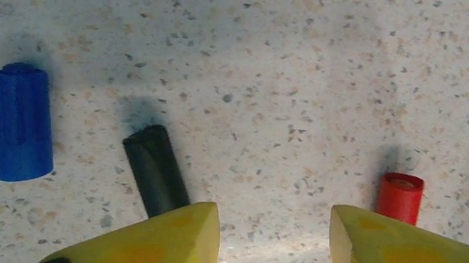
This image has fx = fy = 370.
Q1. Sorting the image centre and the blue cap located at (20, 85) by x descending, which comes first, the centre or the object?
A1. the centre

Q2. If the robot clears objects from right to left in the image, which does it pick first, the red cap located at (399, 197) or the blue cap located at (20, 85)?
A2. the red cap

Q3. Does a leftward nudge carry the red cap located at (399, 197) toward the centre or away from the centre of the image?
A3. toward the centre

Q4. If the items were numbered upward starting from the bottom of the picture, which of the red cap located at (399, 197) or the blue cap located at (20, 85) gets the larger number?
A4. the blue cap

